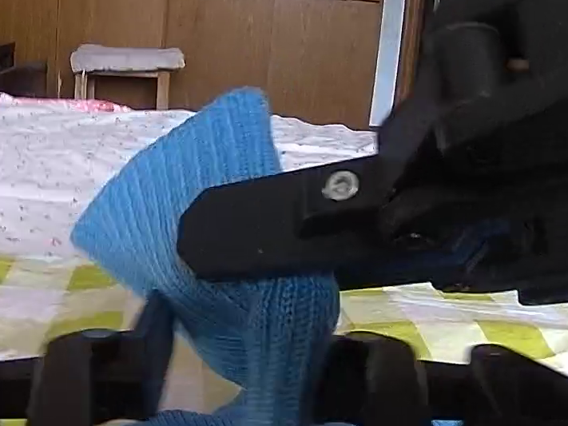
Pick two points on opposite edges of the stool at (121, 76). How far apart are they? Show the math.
Physical size: about 33.3 cm
Opposite edges: (72, 74), (171, 79)
Size in the image = sqrt((171 - 72)^2 + (79 - 74)^2) = 99 px
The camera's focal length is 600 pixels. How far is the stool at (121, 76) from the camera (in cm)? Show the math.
Depth = focal length * physical size / size in the image = 600 * 33.3 / 99 = 201.8 cm
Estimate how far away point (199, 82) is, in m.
2.286
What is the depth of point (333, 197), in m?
0.091
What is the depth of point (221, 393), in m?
0.354
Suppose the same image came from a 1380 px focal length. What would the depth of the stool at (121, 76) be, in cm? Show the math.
Depth = focal length * physical size / size in the image = 1380 * 33.3 / 99 = 464.2 cm
